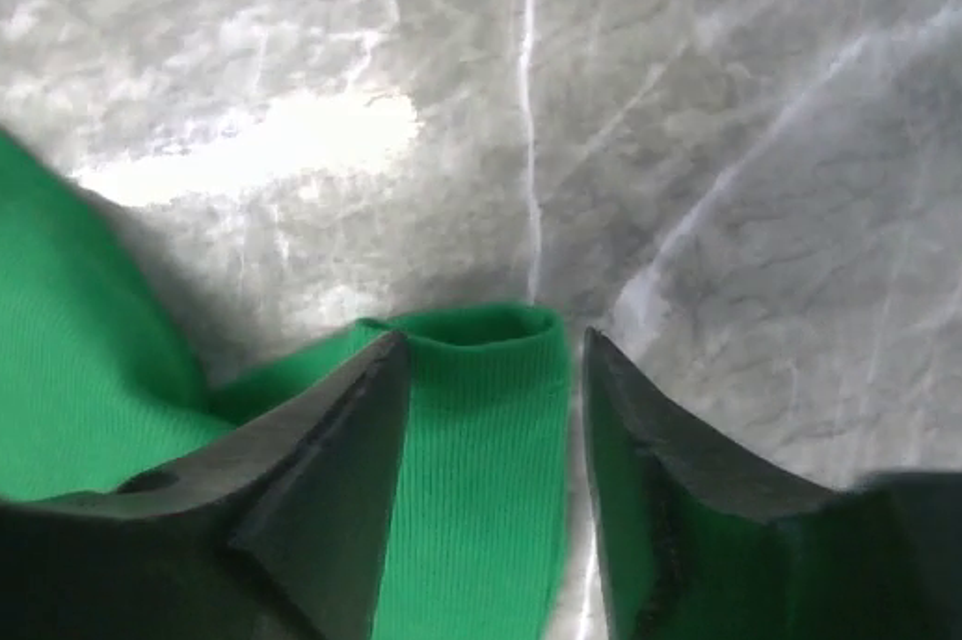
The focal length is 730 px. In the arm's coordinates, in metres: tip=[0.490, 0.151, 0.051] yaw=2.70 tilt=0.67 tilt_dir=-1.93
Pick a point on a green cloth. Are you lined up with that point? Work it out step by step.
Green cloth: pixel (54, 384)
Going straight down, the gripper lands at: (506, 309)
Gap right in the picture: about -0.104 m
Gap up in the picture: about -0.015 m
Picture right, in the arm's axes = (cos(yaw), sin(yaw)) = (cos(2.70), sin(2.70)) = (-0.904, 0.427)
Picture up, in the arm's axes = (-sin(yaw), cos(yaw)) = (-0.427, -0.904)
Move = gap right * picture right + gap up * picture up = -0.104 * (-0.904, 0.427) + (-0.015) * (-0.427, -0.904) = (0.100, -0.031) m
Target = tip + move = (0.490, 0.151) + (0.100, -0.031) = (0.590, 0.120) m
Distance to move = sqrt(0.100^2 + (-0.031)^2) = 0.105 m
Lined up (within 0.02 m)? 0.105 >= 0.02, so no
